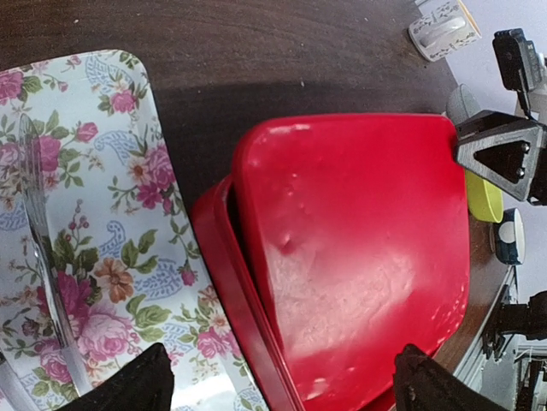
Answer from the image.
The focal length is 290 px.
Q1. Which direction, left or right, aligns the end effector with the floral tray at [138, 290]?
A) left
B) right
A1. A) left

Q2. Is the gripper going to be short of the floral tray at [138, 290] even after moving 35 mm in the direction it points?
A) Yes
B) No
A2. A) Yes

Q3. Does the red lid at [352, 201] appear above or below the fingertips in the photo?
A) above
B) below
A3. A) above

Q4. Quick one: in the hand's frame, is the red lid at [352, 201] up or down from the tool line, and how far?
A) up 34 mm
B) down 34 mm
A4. A) up 34 mm

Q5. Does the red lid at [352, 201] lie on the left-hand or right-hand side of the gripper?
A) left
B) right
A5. B) right

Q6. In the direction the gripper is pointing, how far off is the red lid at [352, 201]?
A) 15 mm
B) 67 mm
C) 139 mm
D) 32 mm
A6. B) 67 mm

